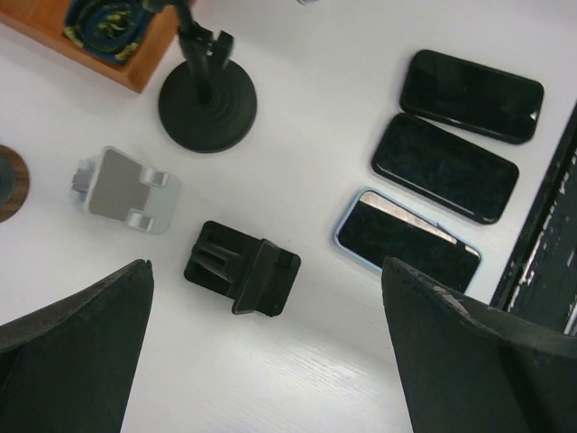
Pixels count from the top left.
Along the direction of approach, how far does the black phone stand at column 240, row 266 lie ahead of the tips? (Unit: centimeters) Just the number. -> 10.2
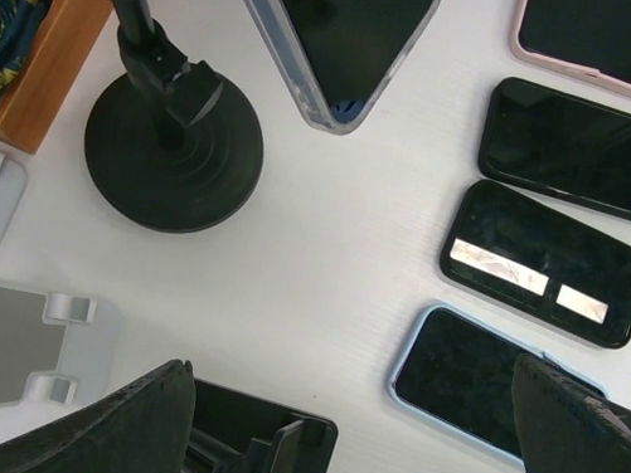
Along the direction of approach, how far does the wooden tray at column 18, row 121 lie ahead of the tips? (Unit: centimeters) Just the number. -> 20.4
